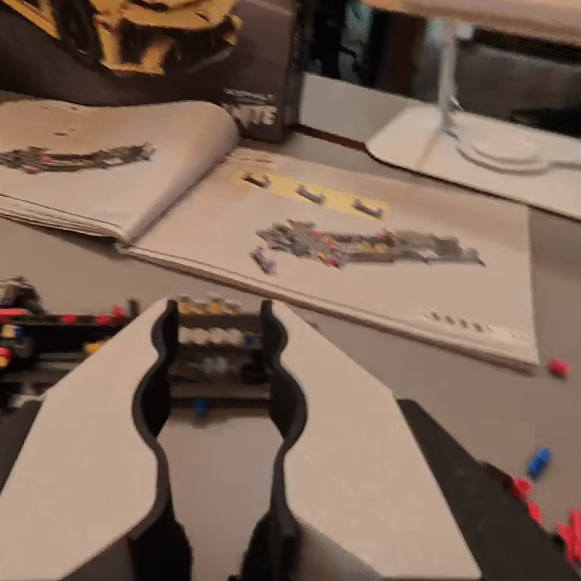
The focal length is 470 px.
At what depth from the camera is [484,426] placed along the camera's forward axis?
0.815ft

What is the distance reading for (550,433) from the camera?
0.824 ft

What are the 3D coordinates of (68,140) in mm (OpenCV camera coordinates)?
(-212, -139, 447)

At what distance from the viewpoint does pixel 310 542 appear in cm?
6.5

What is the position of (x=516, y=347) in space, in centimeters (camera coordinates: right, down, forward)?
(12.8, 3.6, 29.2)

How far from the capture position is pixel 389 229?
0.384 metres

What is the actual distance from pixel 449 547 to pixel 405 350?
0.733 ft

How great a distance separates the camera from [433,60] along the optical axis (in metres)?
3.219

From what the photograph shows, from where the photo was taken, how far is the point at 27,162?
1.337 feet

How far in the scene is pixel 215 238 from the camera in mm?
347

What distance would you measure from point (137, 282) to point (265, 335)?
0.662 feet

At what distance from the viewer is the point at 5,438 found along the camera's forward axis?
0.076m

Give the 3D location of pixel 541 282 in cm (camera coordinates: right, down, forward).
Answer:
(16.8, -0.1, 35.5)

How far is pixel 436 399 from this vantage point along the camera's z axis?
25.9 cm
